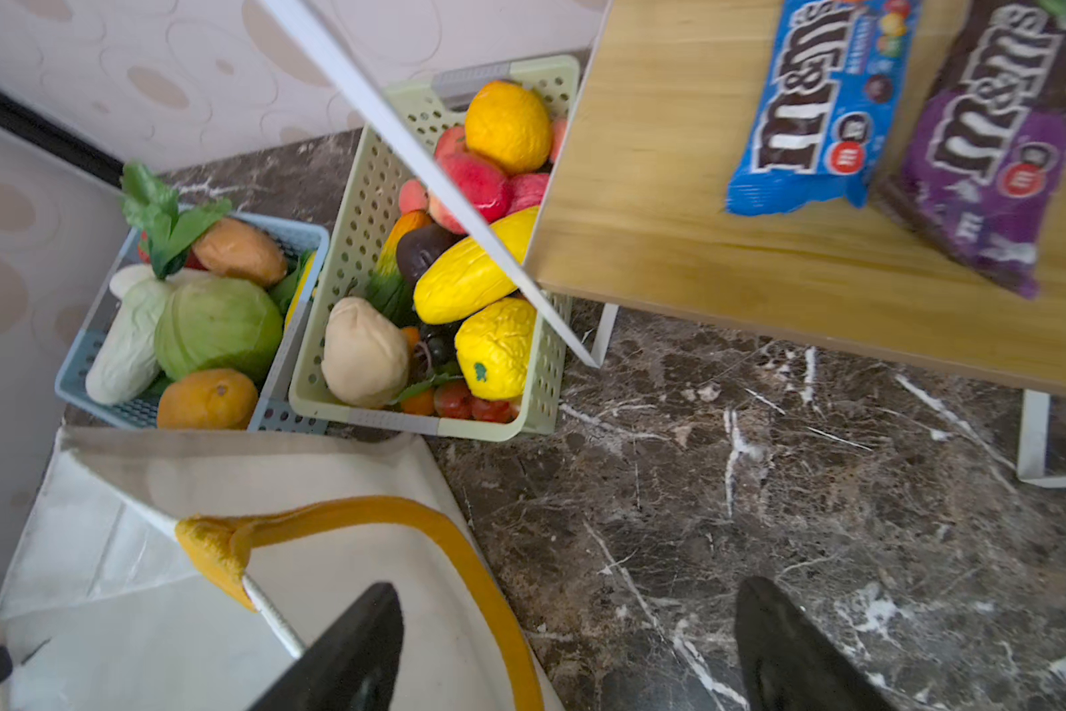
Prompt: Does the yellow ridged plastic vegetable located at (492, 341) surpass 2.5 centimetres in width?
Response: Yes.

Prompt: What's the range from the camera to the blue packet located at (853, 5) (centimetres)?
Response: Approx. 19.0 centimetres.

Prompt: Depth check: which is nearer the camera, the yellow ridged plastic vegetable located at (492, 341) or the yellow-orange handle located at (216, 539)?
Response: The yellow-orange handle.

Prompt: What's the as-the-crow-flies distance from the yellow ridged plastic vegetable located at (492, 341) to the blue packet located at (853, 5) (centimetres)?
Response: Approx. 24.9 centimetres.

